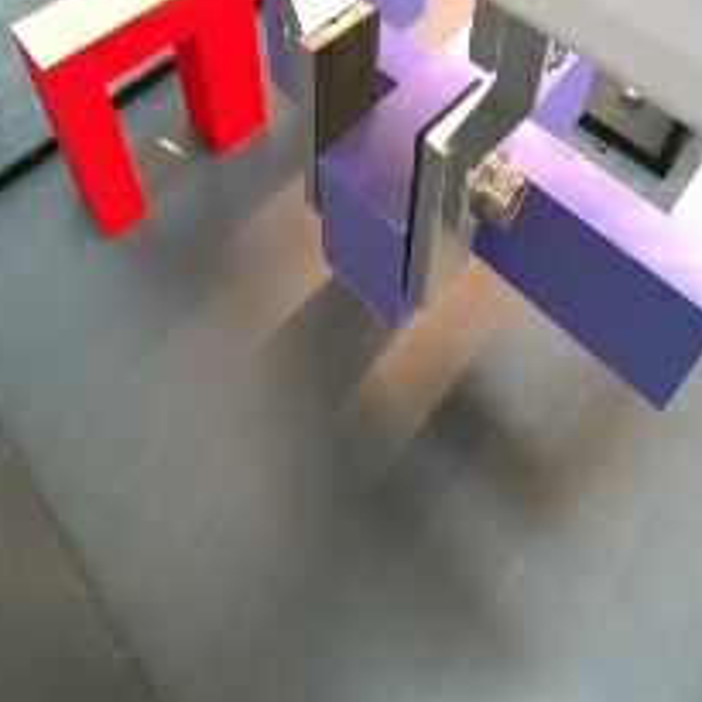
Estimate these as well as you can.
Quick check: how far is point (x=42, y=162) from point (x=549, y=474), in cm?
around 26.2cm

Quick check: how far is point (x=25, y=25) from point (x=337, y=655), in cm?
around 20.9cm

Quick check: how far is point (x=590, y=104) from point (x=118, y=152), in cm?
around 23.5cm

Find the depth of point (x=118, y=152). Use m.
around 0.228m

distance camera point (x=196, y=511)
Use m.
around 0.188m

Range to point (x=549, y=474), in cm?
around 19.4cm

